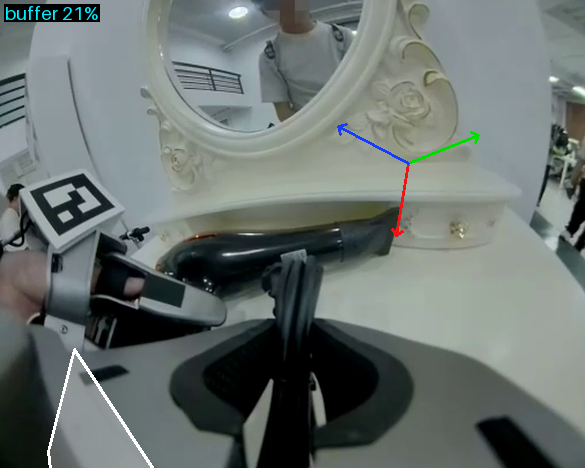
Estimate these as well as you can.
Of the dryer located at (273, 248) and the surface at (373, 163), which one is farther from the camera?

surface at (373, 163)

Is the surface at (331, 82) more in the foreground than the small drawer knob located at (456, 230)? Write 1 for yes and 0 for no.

0

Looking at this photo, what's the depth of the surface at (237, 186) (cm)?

37.6

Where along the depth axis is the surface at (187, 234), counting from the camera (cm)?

35.9

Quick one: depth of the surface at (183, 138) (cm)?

34.1

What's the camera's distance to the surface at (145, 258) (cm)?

40.6

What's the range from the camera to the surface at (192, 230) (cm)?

36.1

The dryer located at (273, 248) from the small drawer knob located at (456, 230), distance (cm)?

21.7

